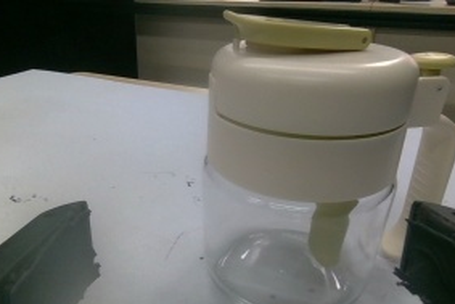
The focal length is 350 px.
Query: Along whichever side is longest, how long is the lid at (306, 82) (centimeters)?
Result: 7.0cm
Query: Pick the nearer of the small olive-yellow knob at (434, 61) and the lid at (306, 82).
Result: the lid
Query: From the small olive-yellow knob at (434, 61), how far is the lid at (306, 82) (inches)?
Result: 2.7in
